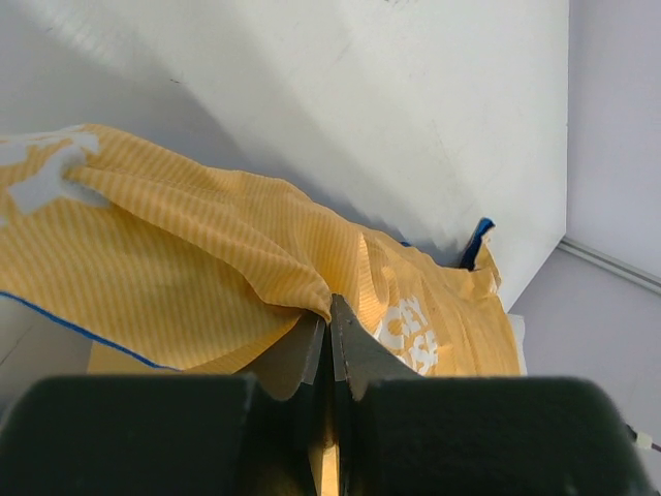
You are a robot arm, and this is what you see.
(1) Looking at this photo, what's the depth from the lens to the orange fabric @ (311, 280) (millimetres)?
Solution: 135 mm.
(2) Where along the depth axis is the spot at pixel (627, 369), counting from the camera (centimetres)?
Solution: 87.1 cm.
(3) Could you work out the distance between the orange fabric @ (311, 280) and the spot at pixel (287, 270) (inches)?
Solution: 0.3 in.
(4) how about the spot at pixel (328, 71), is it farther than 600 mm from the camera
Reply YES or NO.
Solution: NO.
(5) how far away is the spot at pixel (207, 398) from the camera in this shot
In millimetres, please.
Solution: 32 mm.
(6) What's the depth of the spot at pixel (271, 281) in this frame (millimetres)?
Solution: 137 mm.
